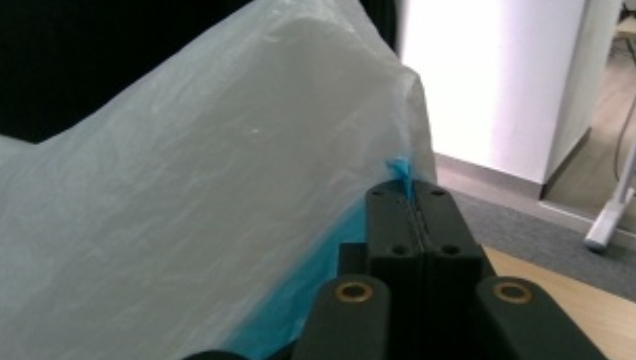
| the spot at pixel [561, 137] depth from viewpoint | 1.76 meters. |
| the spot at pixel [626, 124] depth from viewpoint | 2.42 meters. |
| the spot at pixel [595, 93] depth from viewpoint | 2.08 meters. |
